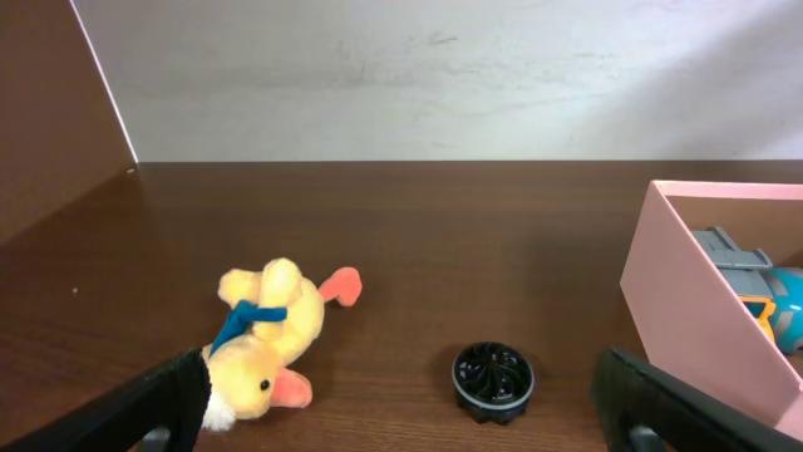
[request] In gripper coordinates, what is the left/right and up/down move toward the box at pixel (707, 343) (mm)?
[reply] It's 165 mm to the right and 81 mm down.
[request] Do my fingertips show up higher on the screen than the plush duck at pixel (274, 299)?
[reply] No.
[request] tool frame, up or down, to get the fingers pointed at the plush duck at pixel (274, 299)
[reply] It's down in the gripper's frame.
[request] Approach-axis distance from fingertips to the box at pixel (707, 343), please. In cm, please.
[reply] Looks like 9.9 cm.
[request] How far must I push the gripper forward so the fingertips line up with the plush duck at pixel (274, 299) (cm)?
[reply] Roughly 15.1 cm.
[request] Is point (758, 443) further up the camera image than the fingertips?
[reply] No.
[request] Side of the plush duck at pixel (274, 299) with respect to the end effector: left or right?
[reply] It's left for the plush duck at pixel (274, 299).
